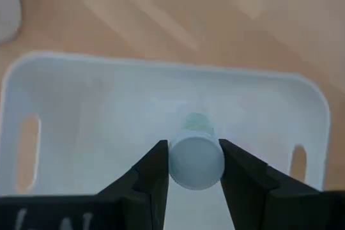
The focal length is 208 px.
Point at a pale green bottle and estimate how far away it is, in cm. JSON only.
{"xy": [194, 155], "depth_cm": 9.1}
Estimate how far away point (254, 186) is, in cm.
6.5
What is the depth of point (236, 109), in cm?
18.6
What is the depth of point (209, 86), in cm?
18.8
